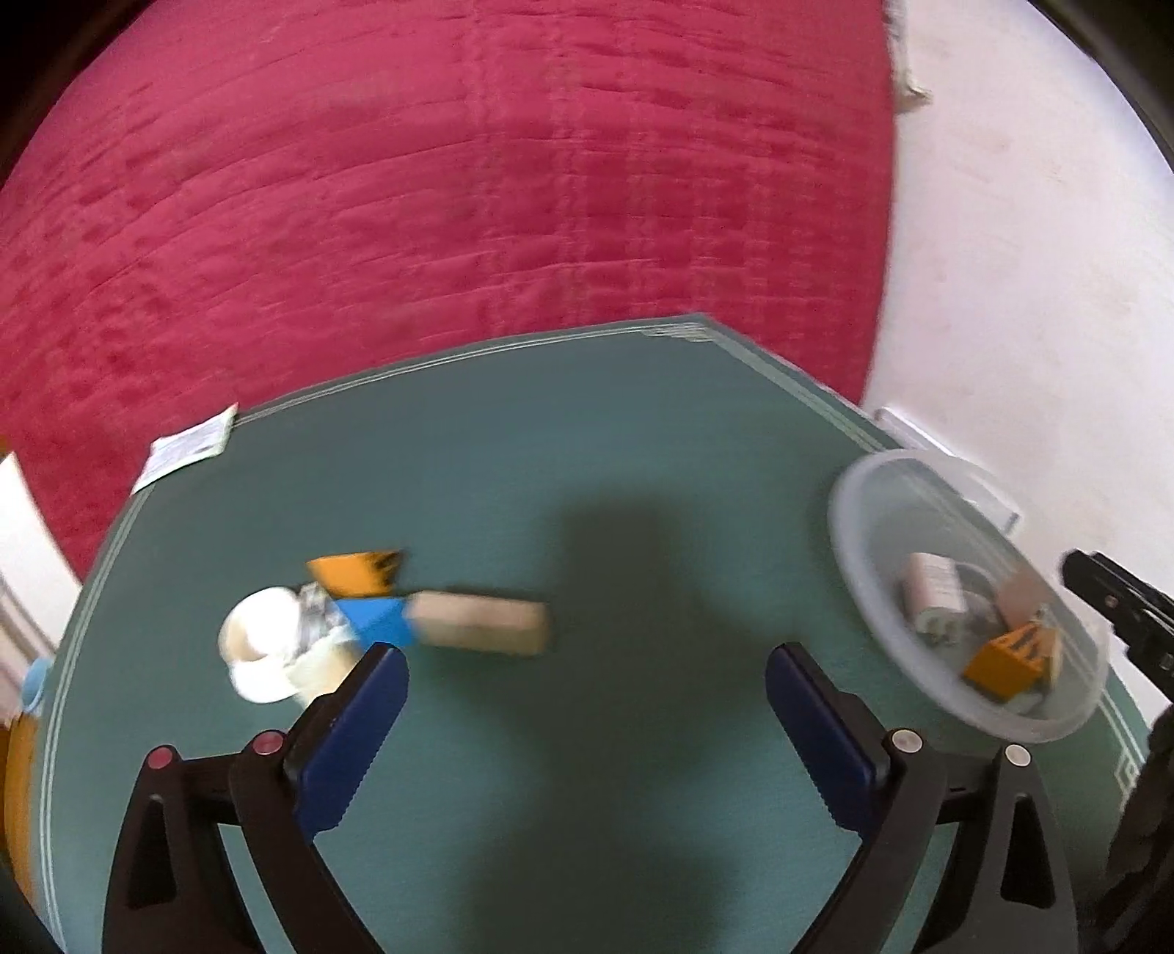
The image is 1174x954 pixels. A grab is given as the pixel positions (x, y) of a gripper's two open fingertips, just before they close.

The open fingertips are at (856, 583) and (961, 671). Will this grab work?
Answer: No

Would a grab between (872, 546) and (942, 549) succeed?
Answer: No

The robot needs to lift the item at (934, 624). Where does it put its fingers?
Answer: [[888, 560], [976, 635]]

